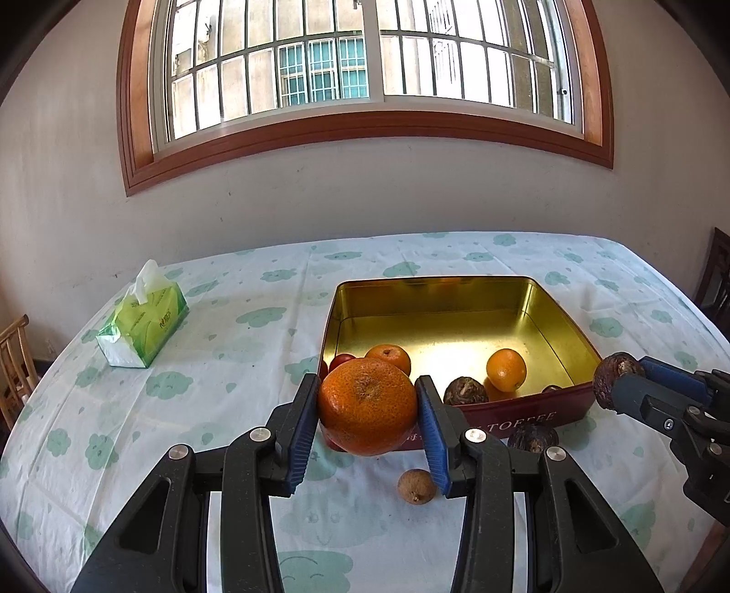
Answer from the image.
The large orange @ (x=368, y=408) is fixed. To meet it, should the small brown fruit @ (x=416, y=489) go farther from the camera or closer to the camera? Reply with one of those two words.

closer

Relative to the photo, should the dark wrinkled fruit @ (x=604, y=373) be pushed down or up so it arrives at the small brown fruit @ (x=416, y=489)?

down

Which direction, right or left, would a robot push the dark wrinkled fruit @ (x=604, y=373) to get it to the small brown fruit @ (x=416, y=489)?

left

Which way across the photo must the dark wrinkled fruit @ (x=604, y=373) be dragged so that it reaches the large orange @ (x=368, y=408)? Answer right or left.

left

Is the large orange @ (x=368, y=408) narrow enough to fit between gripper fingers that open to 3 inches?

yes

